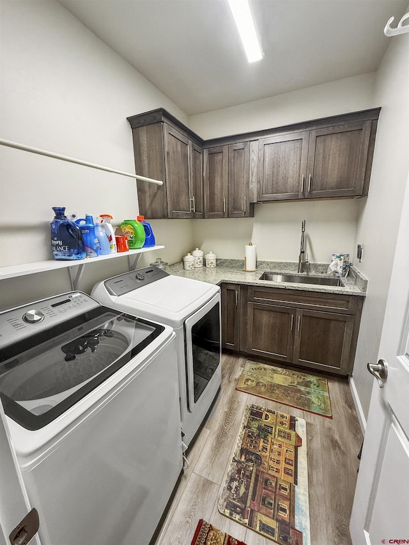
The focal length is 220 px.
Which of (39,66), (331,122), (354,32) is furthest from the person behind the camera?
(331,122)

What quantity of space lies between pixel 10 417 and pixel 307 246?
2.57m

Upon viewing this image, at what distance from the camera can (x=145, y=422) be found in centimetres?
90

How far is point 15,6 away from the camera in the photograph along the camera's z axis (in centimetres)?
111

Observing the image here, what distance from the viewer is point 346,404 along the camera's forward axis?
69.9 inches

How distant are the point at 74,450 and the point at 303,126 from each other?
2.64 m

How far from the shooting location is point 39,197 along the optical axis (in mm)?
1260

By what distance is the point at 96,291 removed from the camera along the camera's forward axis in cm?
150

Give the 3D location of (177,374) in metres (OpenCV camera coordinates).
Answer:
(-0.14, 0.54, 1.15)

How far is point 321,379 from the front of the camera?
2057mm

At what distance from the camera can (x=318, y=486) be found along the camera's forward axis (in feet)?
4.08

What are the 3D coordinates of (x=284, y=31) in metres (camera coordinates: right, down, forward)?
(0.56, -1.70, 1.53)

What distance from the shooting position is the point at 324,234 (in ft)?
7.66

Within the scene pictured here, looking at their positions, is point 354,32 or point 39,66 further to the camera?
point 354,32

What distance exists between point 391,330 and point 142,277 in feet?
4.96

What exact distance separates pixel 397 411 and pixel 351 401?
4.68 ft

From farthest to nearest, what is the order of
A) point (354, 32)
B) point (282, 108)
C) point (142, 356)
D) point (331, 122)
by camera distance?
1. point (282, 108)
2. point (331, 122)
3. point (354, 32)
4. point (142, 356)

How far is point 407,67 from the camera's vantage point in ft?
4.18

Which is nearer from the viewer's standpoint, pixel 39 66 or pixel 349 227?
pixel 39 66

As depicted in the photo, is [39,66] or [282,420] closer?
[39,66]

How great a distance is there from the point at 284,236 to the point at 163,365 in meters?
2.05

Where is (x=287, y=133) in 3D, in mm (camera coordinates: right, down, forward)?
(791, -1316, 2053)

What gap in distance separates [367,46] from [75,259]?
8.65ft
